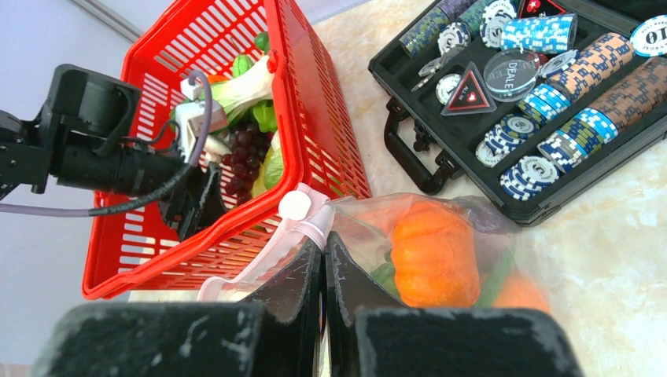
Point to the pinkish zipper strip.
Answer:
(267, 251)

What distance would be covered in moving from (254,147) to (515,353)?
0.531m

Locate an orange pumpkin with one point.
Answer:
[434, 255]

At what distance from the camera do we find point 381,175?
19.91 inches

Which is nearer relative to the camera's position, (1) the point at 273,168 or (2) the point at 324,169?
(2) the point at 324,169

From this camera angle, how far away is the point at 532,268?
14.20 inches

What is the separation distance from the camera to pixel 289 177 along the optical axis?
0.264 metres

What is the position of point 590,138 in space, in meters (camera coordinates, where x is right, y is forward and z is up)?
(0.242, 0.317, 0.049)

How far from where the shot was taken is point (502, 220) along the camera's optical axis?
36.1 cm

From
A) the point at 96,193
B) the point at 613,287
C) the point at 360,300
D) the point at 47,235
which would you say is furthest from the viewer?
the point at 47,235

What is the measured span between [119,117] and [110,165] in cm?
5.1

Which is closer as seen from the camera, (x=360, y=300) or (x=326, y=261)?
(x=360, y=300)

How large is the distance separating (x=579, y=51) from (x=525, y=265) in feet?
0.775

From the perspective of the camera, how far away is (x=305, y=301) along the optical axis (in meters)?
0.078

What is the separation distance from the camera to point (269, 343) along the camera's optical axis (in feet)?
0.130

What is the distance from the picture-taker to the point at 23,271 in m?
0.657

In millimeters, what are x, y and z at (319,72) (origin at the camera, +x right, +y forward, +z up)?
(-19, 458, 160)

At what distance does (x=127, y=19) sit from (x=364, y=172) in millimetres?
761

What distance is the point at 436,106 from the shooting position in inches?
17.71
